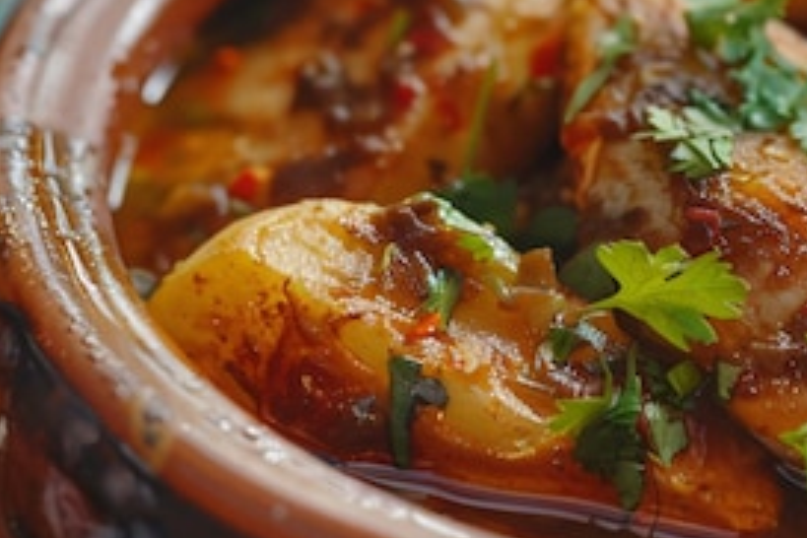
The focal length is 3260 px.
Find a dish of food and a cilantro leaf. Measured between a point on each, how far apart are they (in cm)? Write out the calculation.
Dish of food: at (790, 193), depth ≈ 43.0 cm
Cilantro leaf: at (672, 291), depth ≈ 42.0 cm
Gap across the image ≈ 2.0 cm
Depth gap = 43.0 - 42.0 = 1.0 cm
Distance = √(gap across the image² + depth gap²) = √(2.0² + 1.0²) = 2.2 cm
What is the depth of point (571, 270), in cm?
43.7
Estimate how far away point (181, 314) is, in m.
0.434
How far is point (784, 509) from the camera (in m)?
0.426
